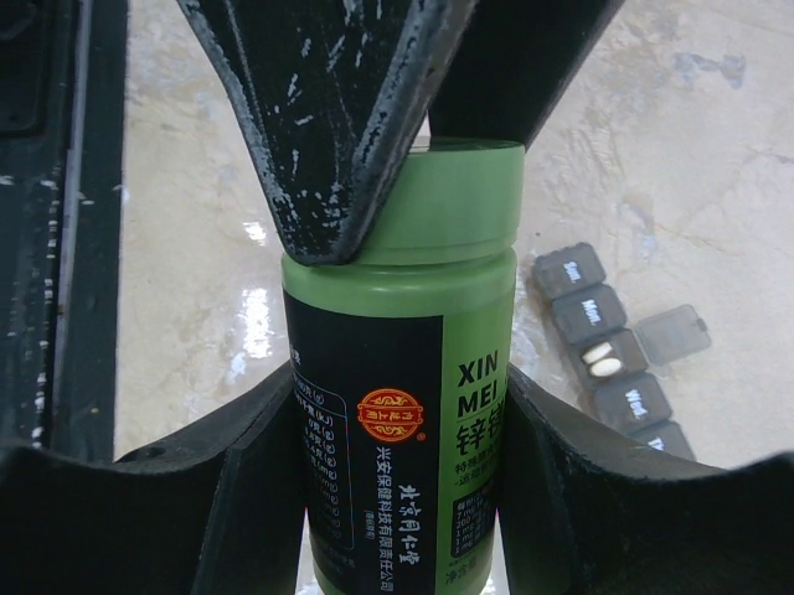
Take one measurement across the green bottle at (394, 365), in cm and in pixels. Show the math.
Actual size: about 4.5 cm
Edges: (292, 358), (506, 374)
Size in pixels = sqrt((506 - 292)^2 + (374 - 358)^2) = 215 px
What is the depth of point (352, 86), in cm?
6.1
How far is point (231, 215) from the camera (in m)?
0.324
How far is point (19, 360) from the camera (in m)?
0.289
